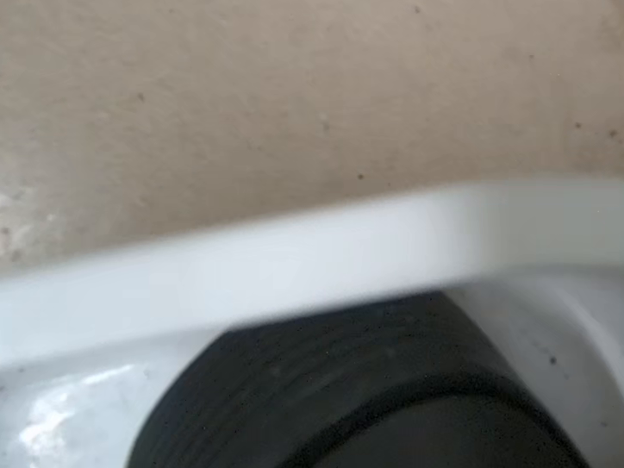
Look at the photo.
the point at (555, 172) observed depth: 10.2 centimeters
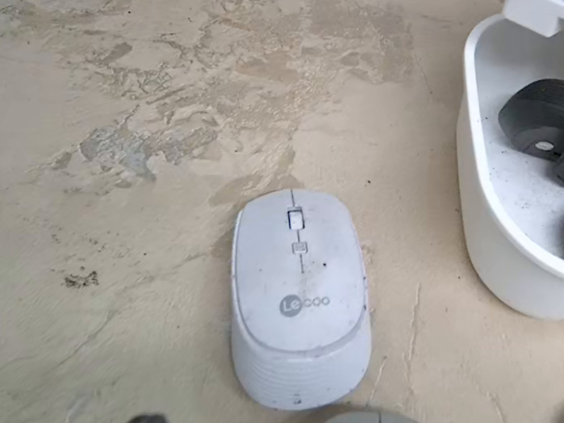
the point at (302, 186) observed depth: 29.6 centimeters
